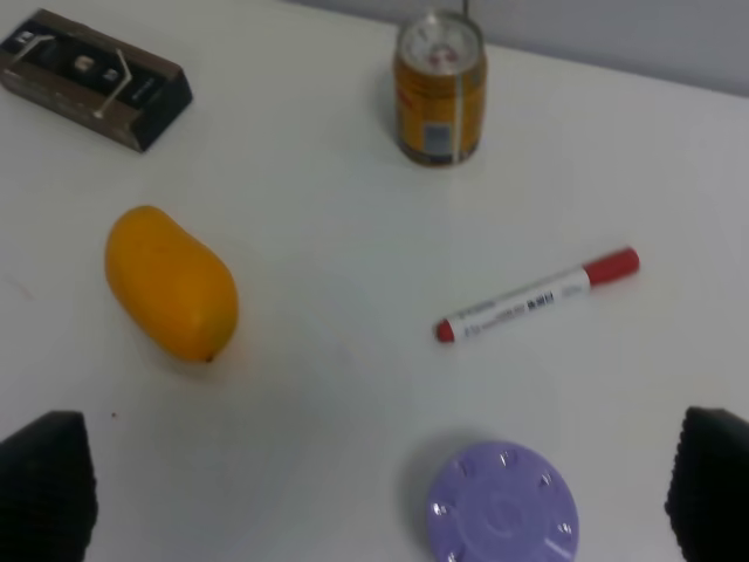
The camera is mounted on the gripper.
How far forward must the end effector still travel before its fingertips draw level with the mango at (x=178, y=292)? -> Approx. 28.5 cm.
